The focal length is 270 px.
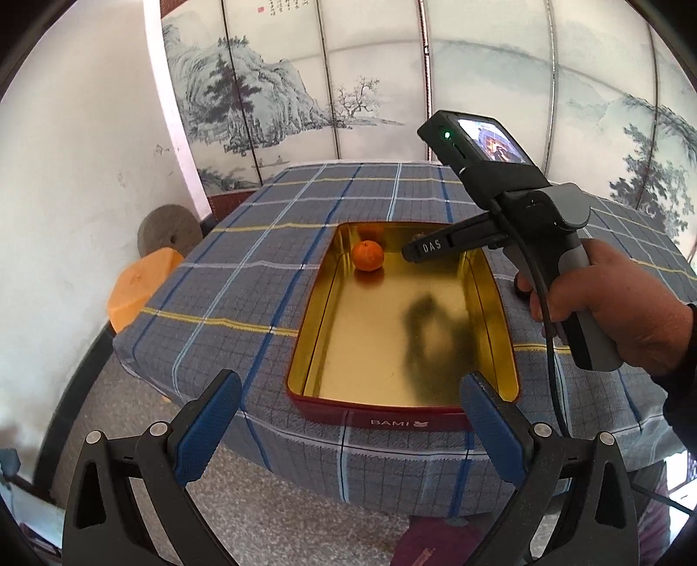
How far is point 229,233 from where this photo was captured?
46.6cm

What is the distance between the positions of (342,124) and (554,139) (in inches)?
36.90

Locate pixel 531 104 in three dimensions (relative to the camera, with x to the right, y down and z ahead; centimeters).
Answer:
(67.1, -70.4, 62.5)

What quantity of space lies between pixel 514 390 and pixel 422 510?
5.36 inches

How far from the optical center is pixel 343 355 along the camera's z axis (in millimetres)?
257

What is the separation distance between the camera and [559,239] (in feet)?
0.358

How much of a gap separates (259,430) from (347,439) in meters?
0.091

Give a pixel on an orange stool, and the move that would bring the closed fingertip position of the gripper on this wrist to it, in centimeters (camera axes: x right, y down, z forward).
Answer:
(140, 283), offset (-67.9, -7.2, 54.2)

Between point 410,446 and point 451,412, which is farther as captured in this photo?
point 410,446

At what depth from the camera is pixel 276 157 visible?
1.285 meters

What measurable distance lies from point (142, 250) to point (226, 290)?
1.349 meters

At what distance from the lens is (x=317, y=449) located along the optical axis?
201mm

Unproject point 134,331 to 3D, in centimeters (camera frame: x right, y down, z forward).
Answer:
(-32.5, 5.4, 30.7)

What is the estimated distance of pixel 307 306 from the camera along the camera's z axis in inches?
9.33

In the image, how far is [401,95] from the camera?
81.1 cm

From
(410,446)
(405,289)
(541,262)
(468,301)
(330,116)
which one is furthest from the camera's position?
(330,116)

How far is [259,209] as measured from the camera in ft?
1.723

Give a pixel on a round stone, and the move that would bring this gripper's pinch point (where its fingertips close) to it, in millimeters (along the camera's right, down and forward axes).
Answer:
(168, 229), offset (-1099, -434, 1189)

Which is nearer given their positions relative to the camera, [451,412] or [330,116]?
[451,412]
